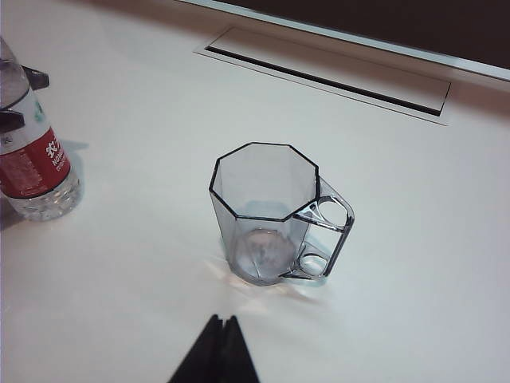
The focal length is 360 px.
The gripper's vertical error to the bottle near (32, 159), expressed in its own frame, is 5.6 centimetres down.
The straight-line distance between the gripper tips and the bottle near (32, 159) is 28.3 centimetres.
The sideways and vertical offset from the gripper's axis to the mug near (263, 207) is 0.8 centimetres right and 10.0 centimetres down.
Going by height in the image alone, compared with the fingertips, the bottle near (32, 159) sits higher.
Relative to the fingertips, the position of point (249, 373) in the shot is lower.
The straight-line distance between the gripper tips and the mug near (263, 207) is 22.9 centimetres.
